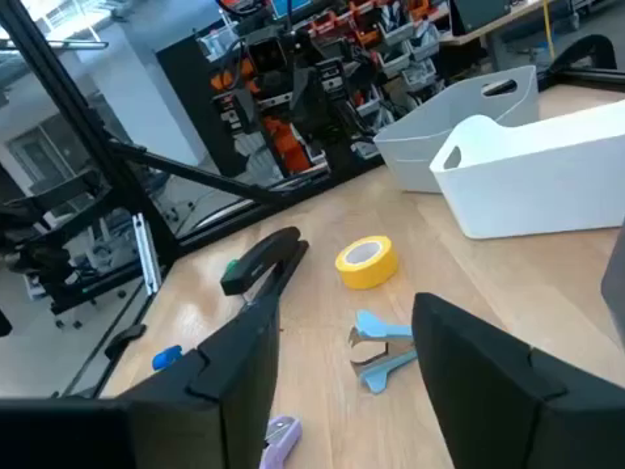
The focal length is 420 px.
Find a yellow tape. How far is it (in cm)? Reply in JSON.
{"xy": [364, 262], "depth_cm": 42.0}
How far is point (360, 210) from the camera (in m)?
0.604
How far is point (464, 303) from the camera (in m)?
0.342
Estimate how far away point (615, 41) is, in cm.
332.9
